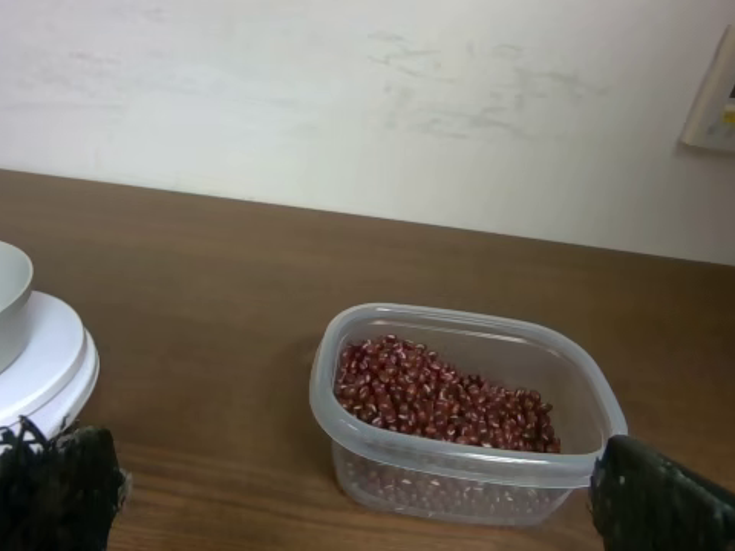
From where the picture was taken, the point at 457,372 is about 300 millimeters away.
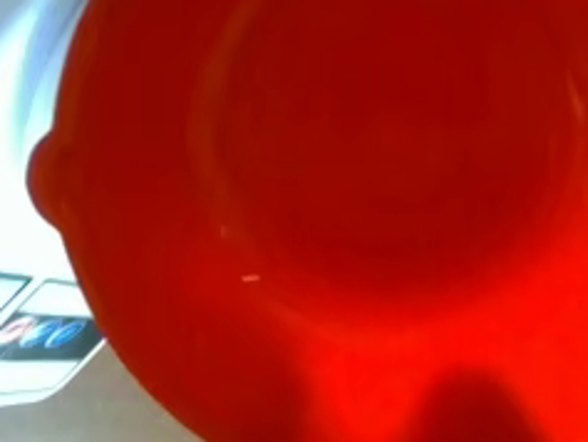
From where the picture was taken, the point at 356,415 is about 85 millimeters away.
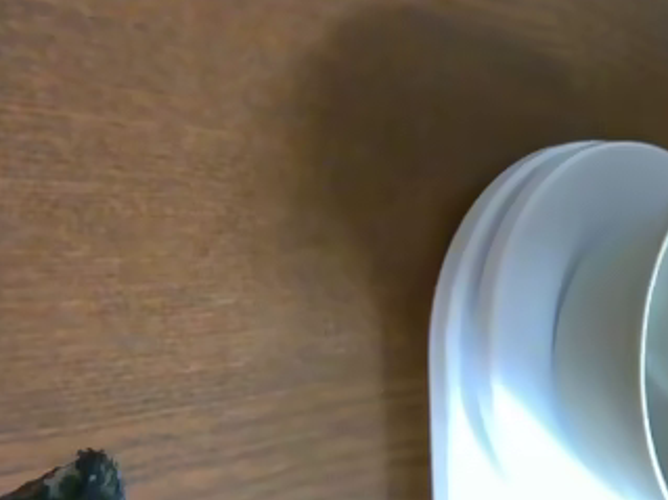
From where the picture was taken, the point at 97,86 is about 196 millimeters away.
